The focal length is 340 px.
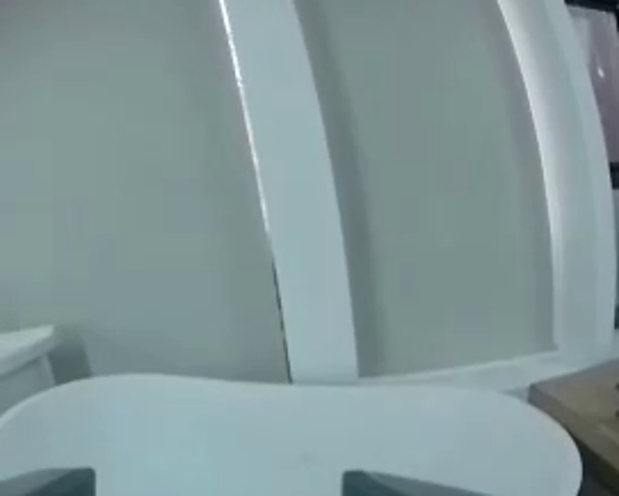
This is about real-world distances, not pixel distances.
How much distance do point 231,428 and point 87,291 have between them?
30.01 inches

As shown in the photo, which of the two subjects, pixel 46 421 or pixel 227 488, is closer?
pixel 46 421

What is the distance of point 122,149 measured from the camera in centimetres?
112.2

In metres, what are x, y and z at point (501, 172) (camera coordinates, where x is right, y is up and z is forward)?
(0.682, 0.273, 1.225)

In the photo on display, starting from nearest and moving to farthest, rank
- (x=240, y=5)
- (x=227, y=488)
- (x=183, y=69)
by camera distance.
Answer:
1. (x=227, y=488)
2. (x=240, y=5)
3. (x=183, y=69)

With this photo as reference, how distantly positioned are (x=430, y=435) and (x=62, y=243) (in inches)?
55.83

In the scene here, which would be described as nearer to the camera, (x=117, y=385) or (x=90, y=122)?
(x=117, y=385)

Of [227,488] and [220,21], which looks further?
[220,21]

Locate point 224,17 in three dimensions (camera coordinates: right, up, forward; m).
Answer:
(-0.245, 0.805, 1.085)

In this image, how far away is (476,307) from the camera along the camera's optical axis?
48.46 inches

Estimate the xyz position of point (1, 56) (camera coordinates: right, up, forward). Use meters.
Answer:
(-1.280, 0.941, 1.073)

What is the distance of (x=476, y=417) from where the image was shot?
0.846m

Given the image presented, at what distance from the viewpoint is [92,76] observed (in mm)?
1109

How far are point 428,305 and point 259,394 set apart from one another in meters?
0.656

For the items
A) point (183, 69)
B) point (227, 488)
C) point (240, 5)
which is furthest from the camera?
point (183, 69)

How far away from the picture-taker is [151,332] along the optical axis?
114.2 centimetres

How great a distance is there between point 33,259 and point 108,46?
90.9cm

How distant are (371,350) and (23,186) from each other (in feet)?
4.932

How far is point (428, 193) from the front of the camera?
3.953 ft

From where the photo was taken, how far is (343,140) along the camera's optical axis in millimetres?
1178

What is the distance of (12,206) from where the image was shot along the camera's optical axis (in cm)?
109.0

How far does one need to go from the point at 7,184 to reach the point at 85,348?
789 millimetres

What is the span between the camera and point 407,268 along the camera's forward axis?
3.956 feet
